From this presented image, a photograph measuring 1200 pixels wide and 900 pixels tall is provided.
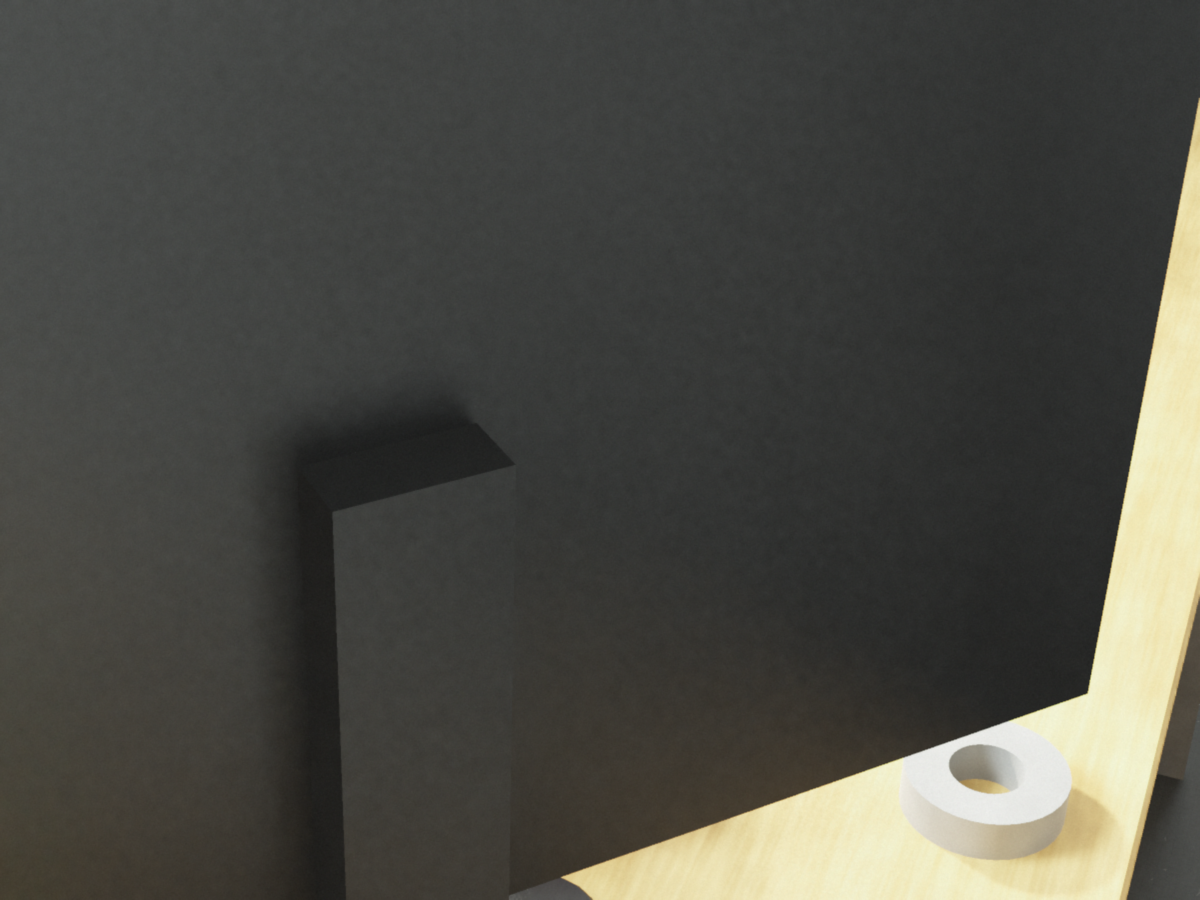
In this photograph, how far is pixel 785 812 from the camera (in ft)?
3.03

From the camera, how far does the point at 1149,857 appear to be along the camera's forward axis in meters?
1.90

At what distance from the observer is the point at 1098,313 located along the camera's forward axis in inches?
29.48

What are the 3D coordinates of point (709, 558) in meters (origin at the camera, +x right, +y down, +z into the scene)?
(0.035, 0.035, 0.715)

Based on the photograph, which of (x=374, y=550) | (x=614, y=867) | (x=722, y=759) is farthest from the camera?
(x=614, y=867)

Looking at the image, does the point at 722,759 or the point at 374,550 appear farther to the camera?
the point at 722,759

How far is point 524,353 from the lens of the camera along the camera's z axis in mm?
638

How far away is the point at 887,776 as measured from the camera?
94.6 centimetres

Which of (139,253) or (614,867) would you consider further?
(614,867)

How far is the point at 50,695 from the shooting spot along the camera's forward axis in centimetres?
61.6

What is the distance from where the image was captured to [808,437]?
27.97 inches

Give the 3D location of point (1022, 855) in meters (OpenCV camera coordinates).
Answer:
(0.171, 0.164, 0.905)

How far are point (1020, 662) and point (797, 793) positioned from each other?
0.323 feet

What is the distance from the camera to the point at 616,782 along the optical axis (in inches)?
29.34

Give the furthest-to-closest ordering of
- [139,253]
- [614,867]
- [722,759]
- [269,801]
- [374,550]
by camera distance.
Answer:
1. [614,867]
2. [722,759]
3. [269,801]
4. [374,550]
5. [139,253]

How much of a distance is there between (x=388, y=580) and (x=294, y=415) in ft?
0.17

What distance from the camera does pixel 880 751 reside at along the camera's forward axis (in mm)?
806

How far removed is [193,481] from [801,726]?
265 millimetres

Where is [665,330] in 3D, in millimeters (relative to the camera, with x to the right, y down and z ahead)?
(19, -35, 660)

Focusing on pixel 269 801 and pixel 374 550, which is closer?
pixel 374 550

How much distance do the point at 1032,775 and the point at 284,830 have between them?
1.193 feet

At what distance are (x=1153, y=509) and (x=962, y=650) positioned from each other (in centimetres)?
36.5

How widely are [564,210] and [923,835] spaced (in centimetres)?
39.6
